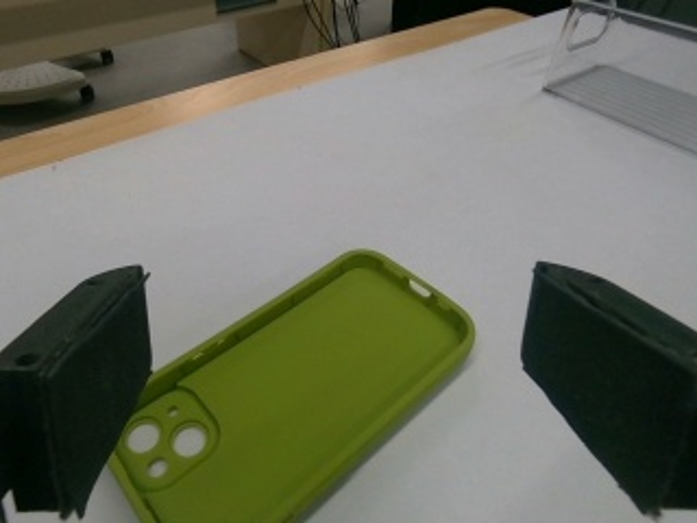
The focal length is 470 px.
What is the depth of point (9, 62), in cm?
117.5
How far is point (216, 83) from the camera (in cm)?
46.6
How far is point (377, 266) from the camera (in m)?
0.243
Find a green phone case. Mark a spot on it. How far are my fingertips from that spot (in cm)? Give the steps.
Where the fingertips would meet: pixel (328, 293), depth ≈ 11.4 cm
Green phone case: pixel (268, 408), depth ≈ 19.2 cm
Ahead = object depth - fingertip depth = 19.2 - 11.4 = 7.8 cm
Right of the fingertips ≈ -1.7 cm
Down from the fingertips ≈ 5.2 cm
Straight-line distance = √(ahead² + right² + down²) = √(7.8² + (-1.7)² + 5.2²) = 9.5 cm
